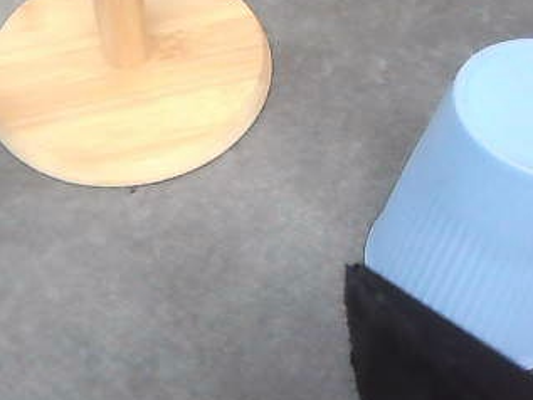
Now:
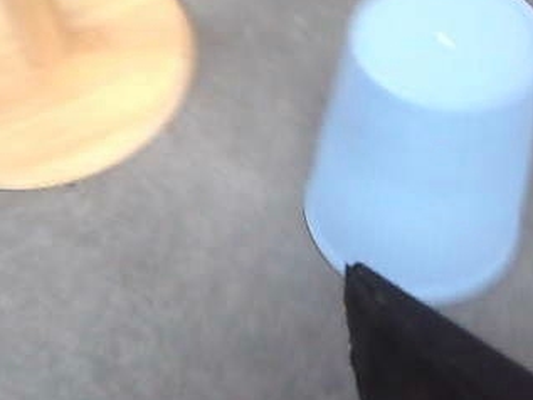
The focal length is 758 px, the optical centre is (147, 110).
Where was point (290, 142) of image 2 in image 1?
[356, 182]
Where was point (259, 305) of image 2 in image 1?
[305, 340]
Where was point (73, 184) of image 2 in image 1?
[132, 187]
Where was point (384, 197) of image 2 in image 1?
[456, 255]
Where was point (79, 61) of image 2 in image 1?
[156, 67]
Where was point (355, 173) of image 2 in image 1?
[429, 227]
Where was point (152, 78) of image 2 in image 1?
[225, 95]
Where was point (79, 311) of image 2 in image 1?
[123, 315]
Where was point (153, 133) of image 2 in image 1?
[219, 151]
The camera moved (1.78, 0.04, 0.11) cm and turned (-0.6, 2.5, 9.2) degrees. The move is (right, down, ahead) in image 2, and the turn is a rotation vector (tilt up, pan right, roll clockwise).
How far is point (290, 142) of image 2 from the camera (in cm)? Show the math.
Same point in image 1: (356, 182)
Lens distortion: small
Corrected for the turn = (356, 182) rotated by (0.6, -2.5, -9.2) degrees = (329, 142)
Disparity in x = 329 − 290 = 39 px
Pixels from centre = 329 − 147 = 182 px
Depth = (focal length × move right − pixels from centre × move ahead) ÷ disparity = (758 × 1.78 − 182 × 0.11) ÷ 39 = (1349.24 − 20.02) ÷ 39 = 1329.22 ÷ 39 = 34.1 cm
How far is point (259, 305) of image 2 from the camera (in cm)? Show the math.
Same point in image 1: (305, 340)
Lens distortion: small
Corrected for the turn = (305, 340) rotated by (0.6, -2.5, -9.2) degrees = (304, 304)
Disparity in x = 304 − 259 = 45 px
Pixels from centre = 304 − 147 = 157 px
Depth = (focal length × move right − pixels from centre × move ahead) ÷ disparity = (758 × 1.78 − 157 × 0.11) ÷ 45 = (1349.24 − 17.27) ÷ 45 = 1331.97 ÷ 45 = 29.6 cm
